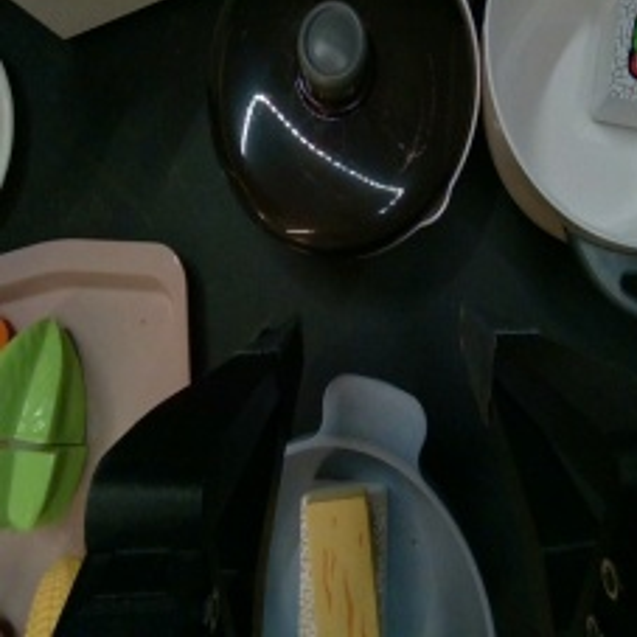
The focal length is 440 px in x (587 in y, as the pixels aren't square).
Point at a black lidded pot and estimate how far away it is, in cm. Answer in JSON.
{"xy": [343, 85], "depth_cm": 16.8}
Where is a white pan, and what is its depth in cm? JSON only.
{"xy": [551, 105], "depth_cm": 20.5}
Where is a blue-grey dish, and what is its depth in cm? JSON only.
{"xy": [422, 548], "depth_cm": 19.8}
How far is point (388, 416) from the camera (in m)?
0.162
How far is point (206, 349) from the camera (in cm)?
22.7
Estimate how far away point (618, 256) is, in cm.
16.3
